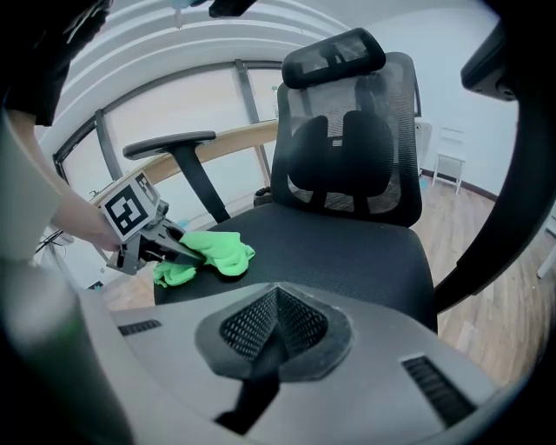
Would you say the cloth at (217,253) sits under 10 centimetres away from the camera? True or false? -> false
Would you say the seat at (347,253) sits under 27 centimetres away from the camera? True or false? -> true
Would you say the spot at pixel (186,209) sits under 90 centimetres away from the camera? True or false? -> false
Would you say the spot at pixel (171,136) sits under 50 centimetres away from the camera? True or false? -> true
